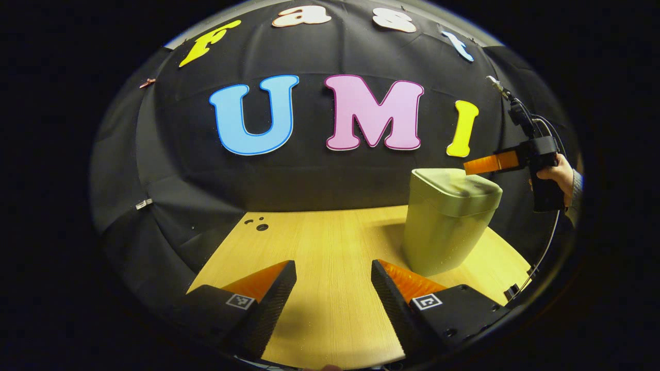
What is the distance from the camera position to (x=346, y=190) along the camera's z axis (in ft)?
2.131

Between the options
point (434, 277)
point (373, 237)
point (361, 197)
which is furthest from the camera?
point (361, 197)

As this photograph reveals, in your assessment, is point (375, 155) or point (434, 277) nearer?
point (434, 277)

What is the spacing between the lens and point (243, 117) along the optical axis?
1.500ft

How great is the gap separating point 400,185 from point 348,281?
1.531 ft

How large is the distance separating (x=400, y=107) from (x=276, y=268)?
605mm

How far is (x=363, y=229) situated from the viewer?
1.944ft

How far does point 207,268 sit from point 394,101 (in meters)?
0.889

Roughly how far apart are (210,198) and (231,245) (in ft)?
0.954

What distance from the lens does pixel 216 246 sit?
0.580m

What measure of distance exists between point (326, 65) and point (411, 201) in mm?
553

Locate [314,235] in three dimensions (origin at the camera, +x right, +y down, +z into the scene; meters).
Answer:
(-0.061, 0.187, 0.573)

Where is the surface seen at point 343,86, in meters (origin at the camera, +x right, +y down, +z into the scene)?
(0.039, -0.381, 0.435)

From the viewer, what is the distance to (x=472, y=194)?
22.5cm

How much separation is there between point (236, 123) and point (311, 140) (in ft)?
0.927

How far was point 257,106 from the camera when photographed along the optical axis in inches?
17.56

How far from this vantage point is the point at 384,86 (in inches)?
17.04

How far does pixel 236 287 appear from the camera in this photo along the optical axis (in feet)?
0.279

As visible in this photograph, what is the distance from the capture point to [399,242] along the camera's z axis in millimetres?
498

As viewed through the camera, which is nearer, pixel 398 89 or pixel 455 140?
pixel 398 89

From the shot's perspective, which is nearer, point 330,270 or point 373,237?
point 330,270

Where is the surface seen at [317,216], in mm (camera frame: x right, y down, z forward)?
(-60, 129, 701)

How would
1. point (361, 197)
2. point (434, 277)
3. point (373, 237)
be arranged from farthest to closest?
point (361, 197)
point (373, 237)
point (434, 277)
